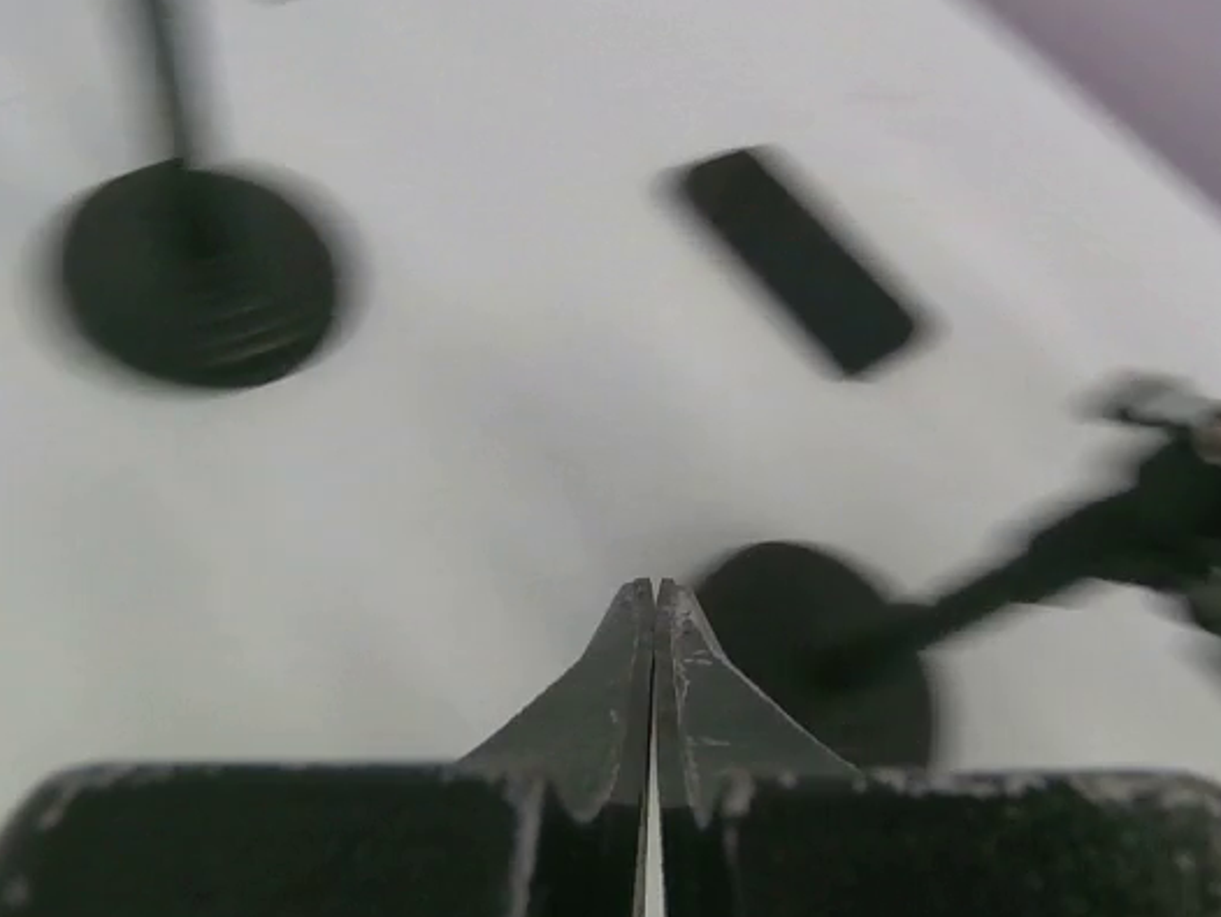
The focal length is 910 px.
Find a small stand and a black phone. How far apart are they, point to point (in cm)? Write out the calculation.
Small stand: pixel (196, 277), depth: about 34.2 cm
Black phone: pixel (839, 300), depth: about 45.3 cm
Offset in the image plane: about 26.5 cm
Depth offset = 45.3 - 34.2 = 11.1 cm
Distance = sqrt(offset in the image plane^2 + depth offset^2) = sqrt(26.5^2 + 11.1^2) = 28.7 cm
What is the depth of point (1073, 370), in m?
0.482
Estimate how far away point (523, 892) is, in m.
0.037
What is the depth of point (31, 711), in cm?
26.5
